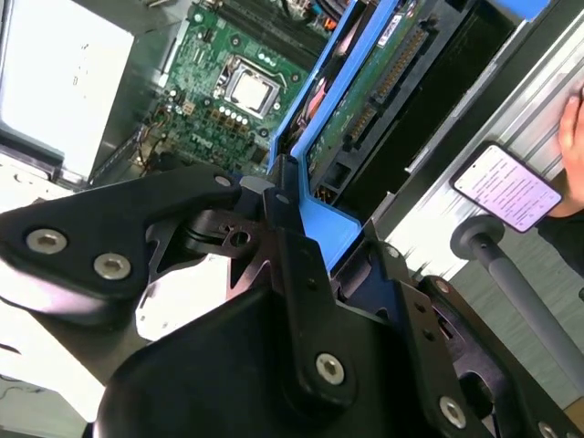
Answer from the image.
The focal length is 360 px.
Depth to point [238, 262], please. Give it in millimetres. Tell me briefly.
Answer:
From the lens, point [238, 262] is about 111 millimetres away.
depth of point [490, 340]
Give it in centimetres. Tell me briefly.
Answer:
From the lens, point [490, 340] is about 10.2 centimetres away.
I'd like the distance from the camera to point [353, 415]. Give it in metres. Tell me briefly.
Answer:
In this image, the depth of point [353, 415] is roughly 0.066 metres.
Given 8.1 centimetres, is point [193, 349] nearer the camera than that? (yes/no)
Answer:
yes
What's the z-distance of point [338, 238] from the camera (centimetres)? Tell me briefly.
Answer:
From the viewpoint of this photo, point [338, 238] is 13.4 centimetres away.
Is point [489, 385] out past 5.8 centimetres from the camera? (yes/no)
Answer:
yes
